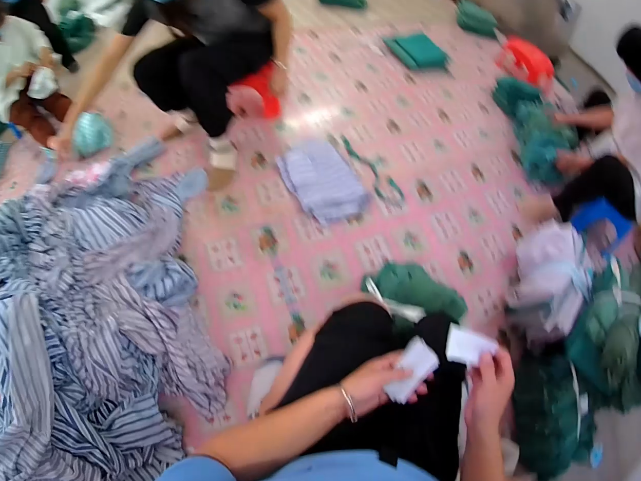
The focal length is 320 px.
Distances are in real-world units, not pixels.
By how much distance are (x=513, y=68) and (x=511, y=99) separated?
69.3cm

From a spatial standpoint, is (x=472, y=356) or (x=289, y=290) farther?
(x=289, y=290)

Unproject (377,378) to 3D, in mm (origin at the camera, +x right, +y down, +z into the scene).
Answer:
(86, 199, 422)

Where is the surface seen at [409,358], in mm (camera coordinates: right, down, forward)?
(135, 176, 435)

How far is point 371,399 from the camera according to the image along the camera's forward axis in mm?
431

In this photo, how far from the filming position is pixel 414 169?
3.810ft

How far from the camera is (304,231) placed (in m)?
1.017

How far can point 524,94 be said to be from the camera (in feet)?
4.159

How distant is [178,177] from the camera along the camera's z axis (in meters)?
1.079

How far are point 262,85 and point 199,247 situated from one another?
2.101 ft

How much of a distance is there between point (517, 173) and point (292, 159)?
100.3 centimetres

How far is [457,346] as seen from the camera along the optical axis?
41.2cm

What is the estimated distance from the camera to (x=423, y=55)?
1511 millimetres

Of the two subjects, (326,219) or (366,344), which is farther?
(326,219)

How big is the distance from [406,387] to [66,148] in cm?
116.4

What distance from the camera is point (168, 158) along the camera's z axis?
3.724 ft

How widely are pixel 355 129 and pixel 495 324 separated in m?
0.931

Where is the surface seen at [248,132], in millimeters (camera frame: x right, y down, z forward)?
(-294, -447, 1226)

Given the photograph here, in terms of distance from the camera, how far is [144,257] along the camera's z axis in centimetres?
77.0

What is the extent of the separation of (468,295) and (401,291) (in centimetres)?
39.5

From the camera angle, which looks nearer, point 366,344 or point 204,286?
point 366,344

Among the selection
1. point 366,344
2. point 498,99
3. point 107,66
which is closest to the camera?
point 366,344

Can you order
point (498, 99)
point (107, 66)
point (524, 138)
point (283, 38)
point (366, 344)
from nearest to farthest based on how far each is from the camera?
point (366, 344)
point (107, 66)
point (283, 38)
point (524, 138)
point (498, 99)
